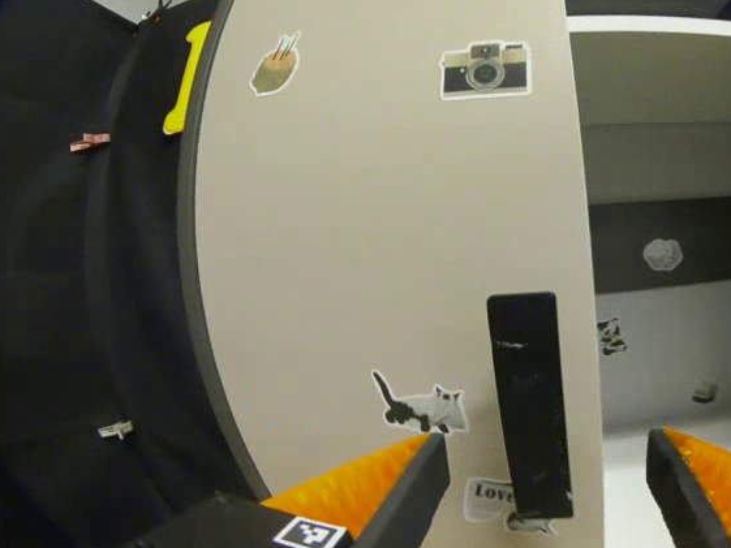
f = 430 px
Question: Say which is more distant from the camera: point x=201, y=173 or the tall black handle located at x=528, y=405. Answer in a sentence.
Answer: Point x=201, y=173 is the more distant one.

Question: Distance from camera: which is greater, point x=614, y=440 or point x=325, y=1? Answer in a sentence.
Answer: I think point x=614, y=440.

Question: Depth order question: does point x=360, y=361 come after point x=214, y=294 going away from the camera?
Answer: no

Question: Compare the depth of point x=347, y=389 and point x=577, y=267. Which is farther? Answer in a sentence.
Answer: Point x=347, y=389 sits farther back.

